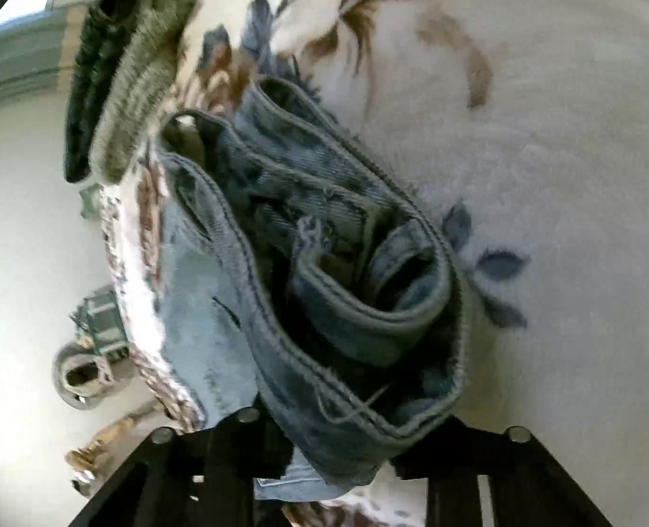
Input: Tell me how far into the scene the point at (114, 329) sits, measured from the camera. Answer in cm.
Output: Approx. 153.1 cm.
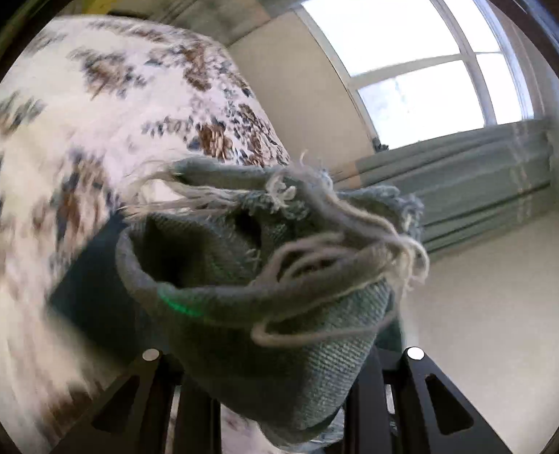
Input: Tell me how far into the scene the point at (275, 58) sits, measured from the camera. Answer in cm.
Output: Approx. 70.3 cm.
